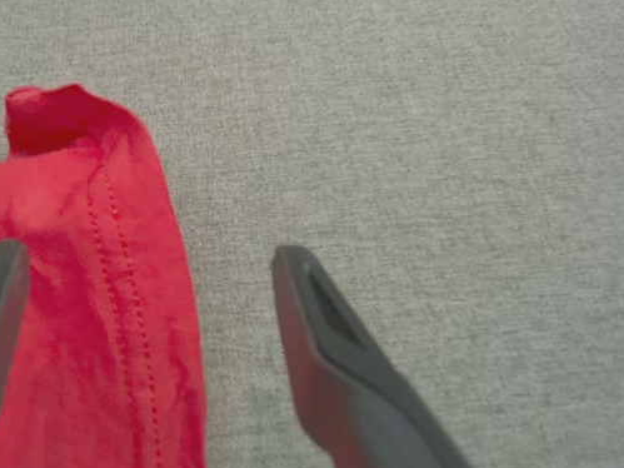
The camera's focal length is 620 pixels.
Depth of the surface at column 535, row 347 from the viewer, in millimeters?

163

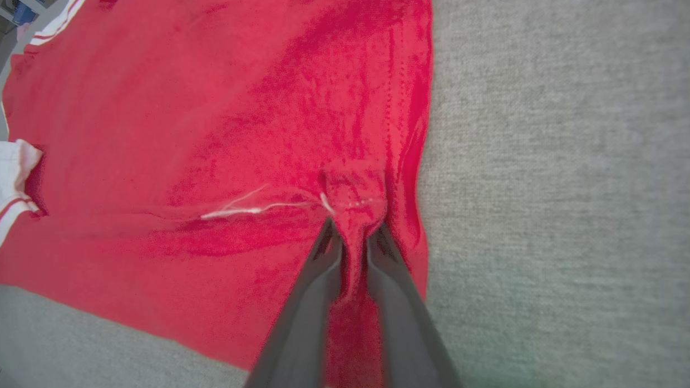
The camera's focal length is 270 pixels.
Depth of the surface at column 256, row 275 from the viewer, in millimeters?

115

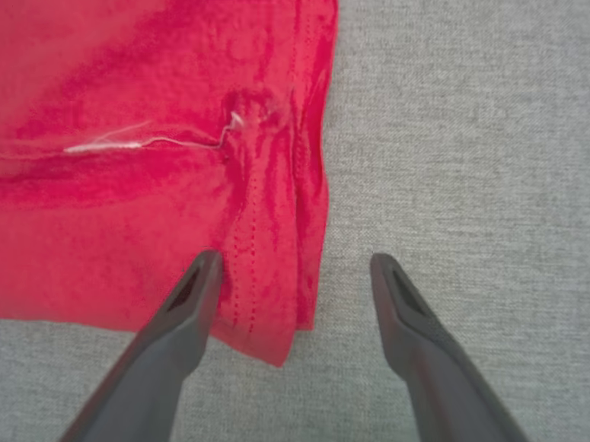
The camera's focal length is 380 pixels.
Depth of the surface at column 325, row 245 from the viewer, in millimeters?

130

